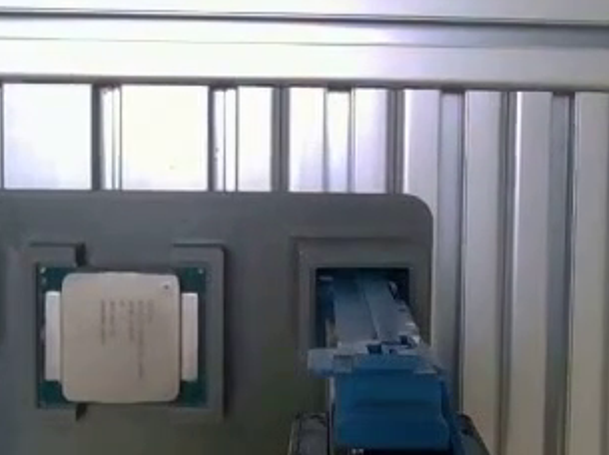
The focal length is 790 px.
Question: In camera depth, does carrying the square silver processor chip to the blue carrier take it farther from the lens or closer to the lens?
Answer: Closer

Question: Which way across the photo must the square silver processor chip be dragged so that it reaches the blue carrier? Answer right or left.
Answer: Right

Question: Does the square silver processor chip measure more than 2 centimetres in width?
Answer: Yes

